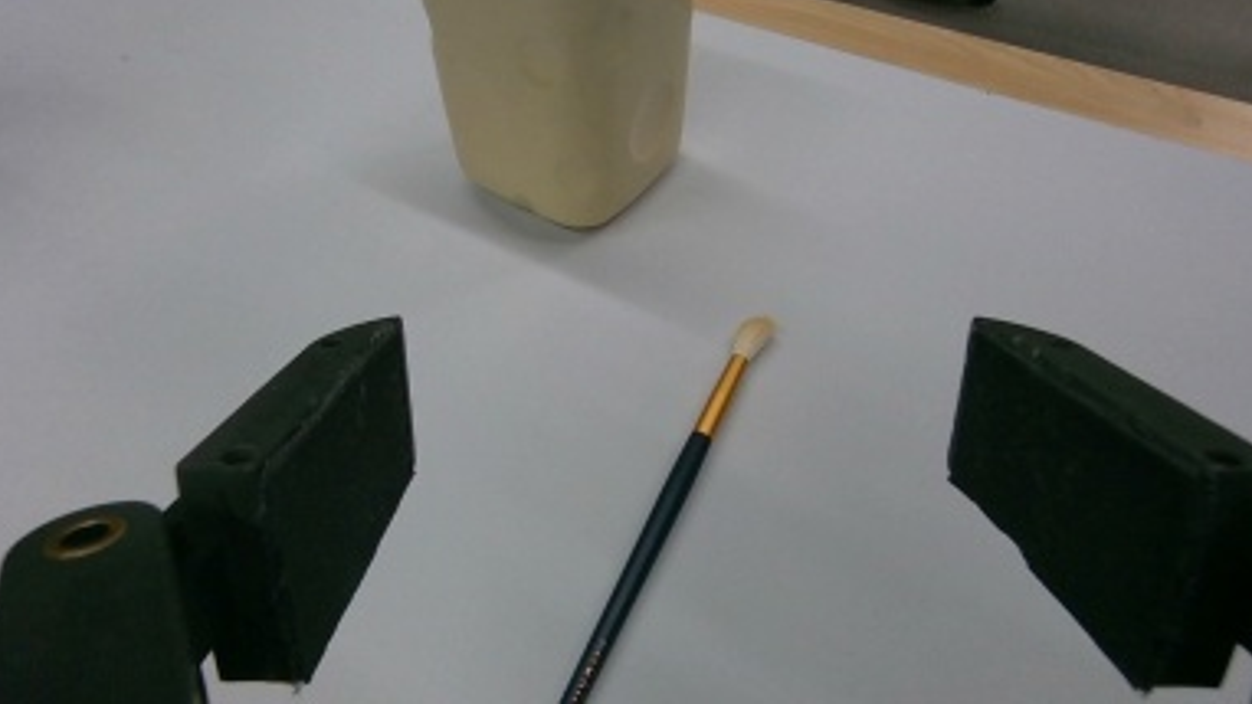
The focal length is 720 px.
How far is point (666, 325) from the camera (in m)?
0.264
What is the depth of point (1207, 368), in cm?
24.8
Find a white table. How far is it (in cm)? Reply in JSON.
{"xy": [172, 214], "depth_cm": 30.9}
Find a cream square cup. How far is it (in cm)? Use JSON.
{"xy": [558, 67], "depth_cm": 23.3}
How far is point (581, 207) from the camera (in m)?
0.280
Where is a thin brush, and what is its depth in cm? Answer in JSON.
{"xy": [670, 515], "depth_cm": 21.2}
